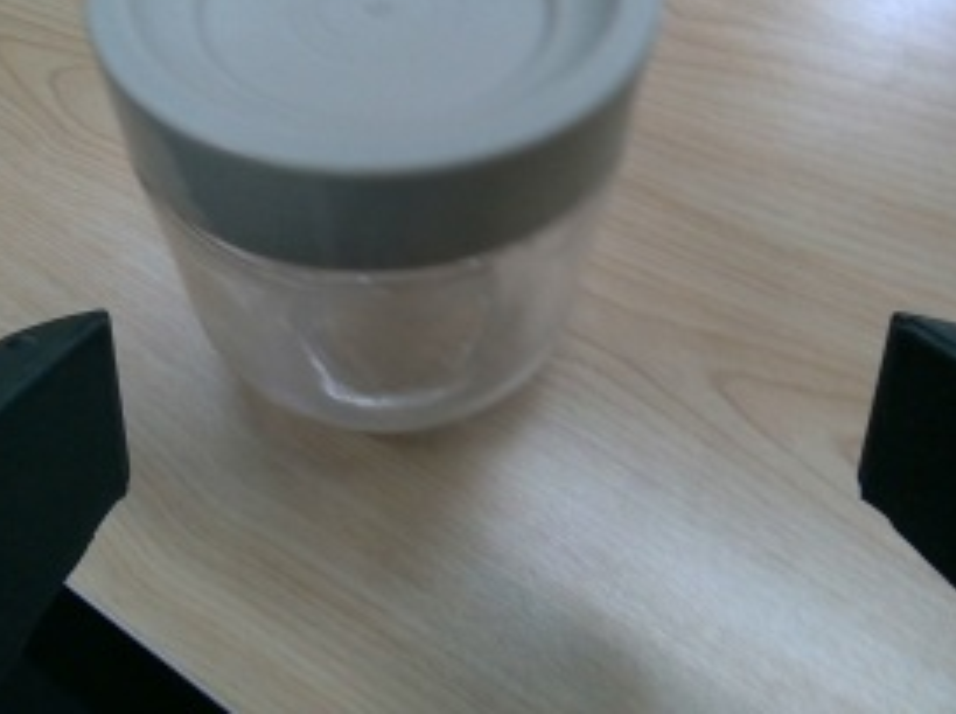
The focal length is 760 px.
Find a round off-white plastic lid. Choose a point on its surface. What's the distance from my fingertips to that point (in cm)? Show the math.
Where the fingertips would meet: at (482, 337), depth ≈ 11.2 cm
Round off-white plastic lid: at (376, 33), depth ≈ 10.7 cm
Ahead = object depth - fingertip depth = 10.7 - 11.2 = -0.5 cm
Right of the fingertips ≈ -1.5 cm
Down from the fingertips ≈ -4.3 cm
Distance = √(ahead² + right² + down²) = √((-0.5)² + (-1.5)² + (-4.3)²) = 4.6 cm
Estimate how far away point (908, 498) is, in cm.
8.2
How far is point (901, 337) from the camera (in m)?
0.08
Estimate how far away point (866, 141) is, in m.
0.21
